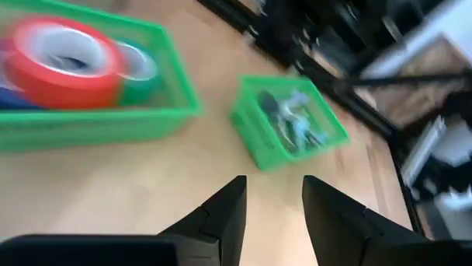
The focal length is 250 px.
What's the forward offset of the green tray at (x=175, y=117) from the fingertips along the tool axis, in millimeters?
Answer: ~111 mm
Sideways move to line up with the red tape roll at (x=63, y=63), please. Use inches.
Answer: 5.1 in left
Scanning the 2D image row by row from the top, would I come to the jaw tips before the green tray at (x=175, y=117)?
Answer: no
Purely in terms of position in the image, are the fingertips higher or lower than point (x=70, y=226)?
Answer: higher
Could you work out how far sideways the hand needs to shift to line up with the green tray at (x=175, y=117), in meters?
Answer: 0.075 m left
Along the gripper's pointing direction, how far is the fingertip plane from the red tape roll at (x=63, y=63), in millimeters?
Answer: ~67 mm
